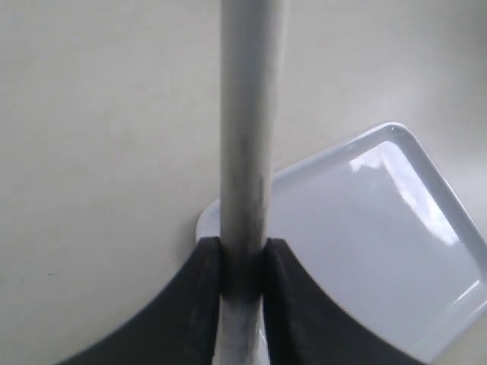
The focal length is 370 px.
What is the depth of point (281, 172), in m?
0.346
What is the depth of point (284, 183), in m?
0.343
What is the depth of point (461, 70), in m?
0.474
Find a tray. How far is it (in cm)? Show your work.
Pixel: (366, 211)
Endpoints: (312, 156), (474, 319)
Size in the image = sqrt((474 - 312)^2 + (319 - 156)^2) = 230 px
Real size: about 20.8 cm
Distance = focal length * real size / size in the image = 370 * 20.8 / 230 = 33.5 cm
